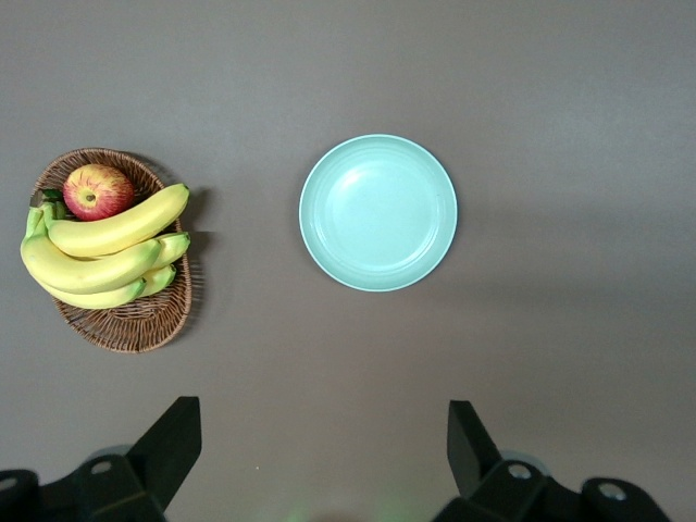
Prompt: Need depth of the pale mint plate at x=377, y=201 from the camera.
Response: 546mm

Prompt: Determine the physical width of the pale mint plate at x=377, y=201.
Response: 199mm

Prompt: Distance of the brown wicker basket at x=136, y=326 relative to the pale mint plate at x=377, y=201?
Response: 388mm

